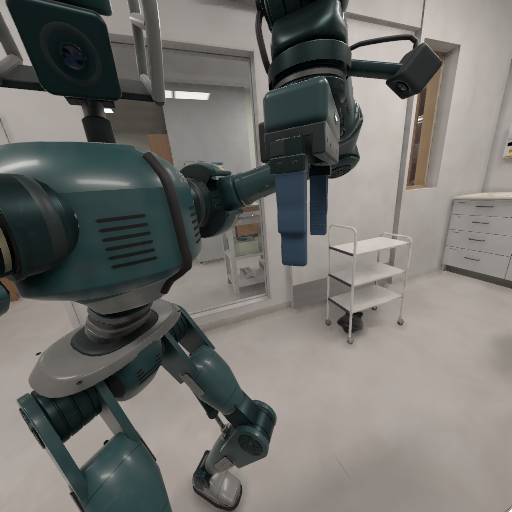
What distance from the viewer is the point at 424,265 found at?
2394 millimetres

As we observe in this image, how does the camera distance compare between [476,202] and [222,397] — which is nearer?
[222,397]

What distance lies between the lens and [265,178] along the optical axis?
46.3cm

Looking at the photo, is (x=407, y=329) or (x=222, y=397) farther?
(x=407, y=329)

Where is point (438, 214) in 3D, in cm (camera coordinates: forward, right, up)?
(225.2, 196.6, 44.7)

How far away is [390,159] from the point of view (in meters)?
1.90

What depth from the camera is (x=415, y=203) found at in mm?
2092

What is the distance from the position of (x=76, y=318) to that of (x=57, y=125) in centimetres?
117.1

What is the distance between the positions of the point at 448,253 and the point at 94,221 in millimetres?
3203

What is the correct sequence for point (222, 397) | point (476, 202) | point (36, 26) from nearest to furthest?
point (36, 26)
point (222, 397)
point (476, 202)

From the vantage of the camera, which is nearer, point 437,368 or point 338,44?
point 338,44

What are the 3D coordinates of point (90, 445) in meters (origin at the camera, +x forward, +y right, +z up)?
(1.003, -0.794, -0.909)

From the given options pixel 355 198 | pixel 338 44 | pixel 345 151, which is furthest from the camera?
pixel 355 198

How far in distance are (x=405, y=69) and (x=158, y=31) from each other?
0.29 m

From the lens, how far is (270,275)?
184.8 cm

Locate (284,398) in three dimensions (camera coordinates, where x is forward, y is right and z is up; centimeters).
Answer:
(114.6, 15.6, -78.1)

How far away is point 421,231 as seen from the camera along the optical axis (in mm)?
2228

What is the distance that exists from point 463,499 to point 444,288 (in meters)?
1.88

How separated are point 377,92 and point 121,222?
223.4 cm

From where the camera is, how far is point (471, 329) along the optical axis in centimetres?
152.9

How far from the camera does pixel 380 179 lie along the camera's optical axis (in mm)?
1923

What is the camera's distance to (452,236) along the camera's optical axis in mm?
2320

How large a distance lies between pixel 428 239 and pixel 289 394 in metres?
2.27
